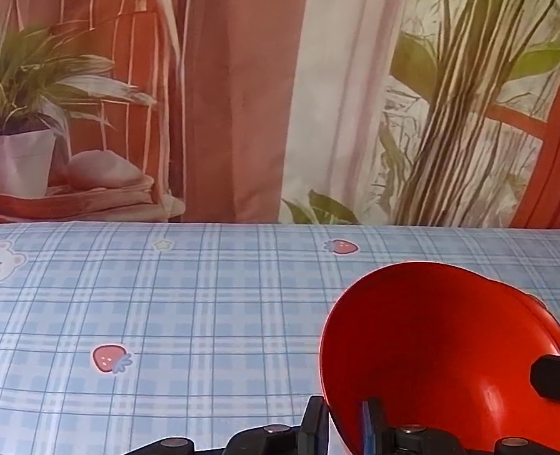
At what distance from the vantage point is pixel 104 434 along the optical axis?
259 mm

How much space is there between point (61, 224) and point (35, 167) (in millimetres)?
105

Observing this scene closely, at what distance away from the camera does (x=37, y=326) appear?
1.062ft

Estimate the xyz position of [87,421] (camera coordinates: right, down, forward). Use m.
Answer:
(-0.128, 0.119, 0.264)

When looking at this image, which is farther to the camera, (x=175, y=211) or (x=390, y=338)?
(x=175, y=211)

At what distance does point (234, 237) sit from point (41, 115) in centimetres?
26.7

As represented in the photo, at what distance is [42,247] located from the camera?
15.90 inches

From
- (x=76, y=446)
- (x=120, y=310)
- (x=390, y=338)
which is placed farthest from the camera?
(x=120, y=310)

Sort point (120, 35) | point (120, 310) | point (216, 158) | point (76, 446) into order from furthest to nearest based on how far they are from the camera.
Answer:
point (216, 158), point (120, 35), point (120, 310), point (76, 446)

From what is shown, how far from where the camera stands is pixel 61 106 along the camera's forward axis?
1.511ft

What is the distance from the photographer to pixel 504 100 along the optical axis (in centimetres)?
45.5

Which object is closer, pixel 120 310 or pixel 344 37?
pixel 120 310

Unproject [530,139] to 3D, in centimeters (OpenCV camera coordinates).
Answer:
(28.1, -11.0, 47.1)

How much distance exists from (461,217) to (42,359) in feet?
1.587

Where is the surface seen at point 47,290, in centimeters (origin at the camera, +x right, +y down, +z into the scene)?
(-19.8, 4.6, 35.7)

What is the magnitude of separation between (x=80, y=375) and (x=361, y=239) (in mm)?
281

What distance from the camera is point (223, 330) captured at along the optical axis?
13.26 inches

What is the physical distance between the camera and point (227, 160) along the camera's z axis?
52.1 centimetres

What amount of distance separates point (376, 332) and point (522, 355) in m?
0.068

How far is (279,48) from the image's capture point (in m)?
0.438

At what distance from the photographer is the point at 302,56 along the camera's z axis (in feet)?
1.454

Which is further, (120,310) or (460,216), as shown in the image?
(460,216)

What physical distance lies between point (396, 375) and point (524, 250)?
33.5cm
